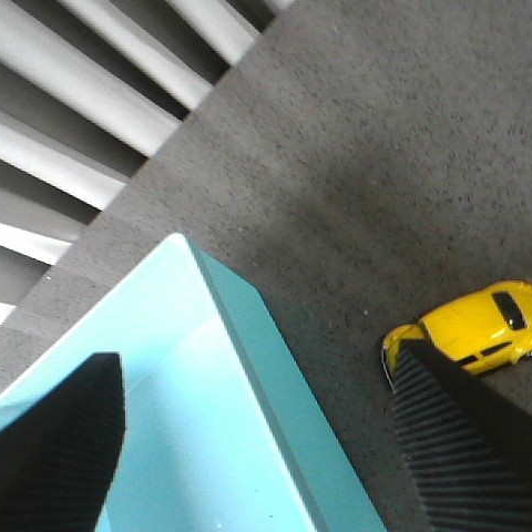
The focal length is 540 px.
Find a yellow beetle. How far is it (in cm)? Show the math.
Pixel: (505, 321)
Edges: (458, 299), (482, 371)
Size in pixels = √((482 - 458)² + (371 - 299)²) = 76 px
True size ≈ 4.6 cm
Depth = focal length · true size / size in pixels = 540 · 4.6 / 76 = 32.7 cm
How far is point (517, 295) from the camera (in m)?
0.334
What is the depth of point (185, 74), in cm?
62.1
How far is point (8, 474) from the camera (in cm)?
7.0
